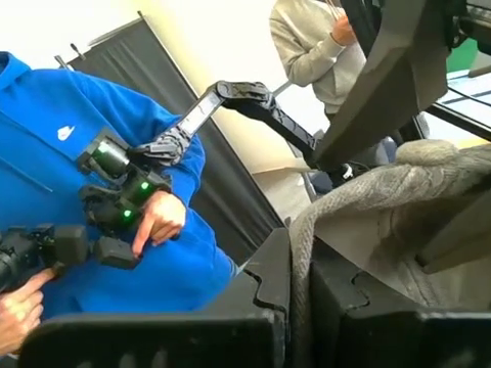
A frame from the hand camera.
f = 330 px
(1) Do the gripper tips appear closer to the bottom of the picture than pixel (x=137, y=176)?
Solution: yes
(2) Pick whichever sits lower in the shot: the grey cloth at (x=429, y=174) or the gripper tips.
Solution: the gripper tips
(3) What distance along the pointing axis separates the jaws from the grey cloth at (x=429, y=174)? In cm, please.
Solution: 0.7 cm
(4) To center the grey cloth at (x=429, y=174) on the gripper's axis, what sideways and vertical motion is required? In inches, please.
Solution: 1.7 in to the right and 0.8 in up
